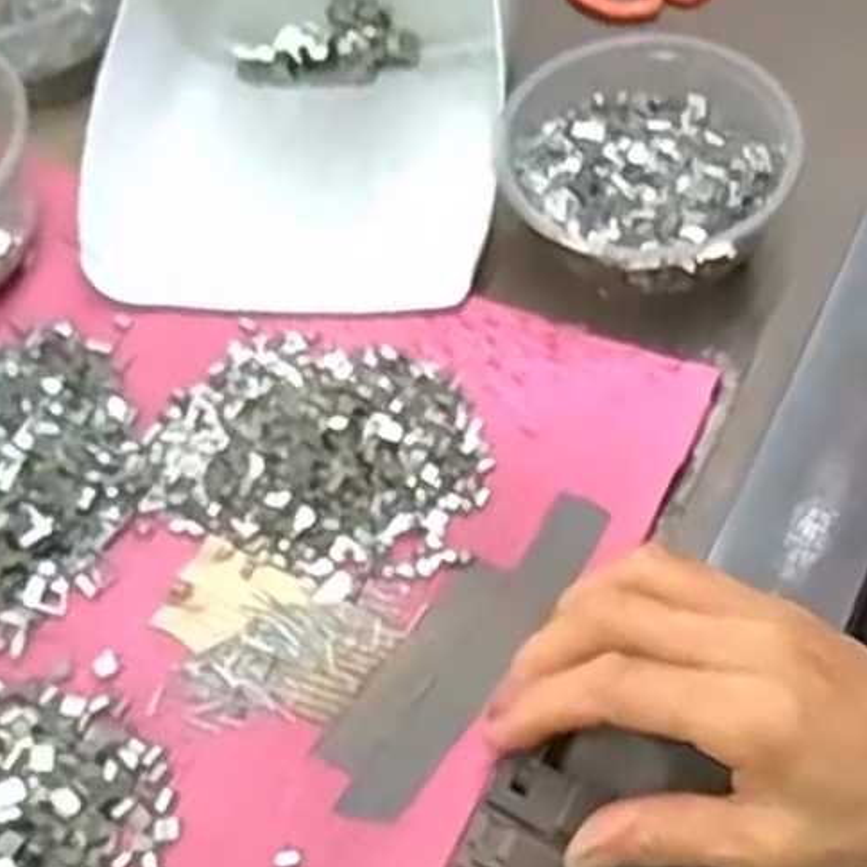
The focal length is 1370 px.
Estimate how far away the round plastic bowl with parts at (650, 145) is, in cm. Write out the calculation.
Edges: (497, 160), (803, 160)
True size ~ 11.3 cm
Apparent size = 803 - 497 = 306 px
Depth = focal length * true size / apparent size = 1370 * 11.3 / 306 = 50.6 cm
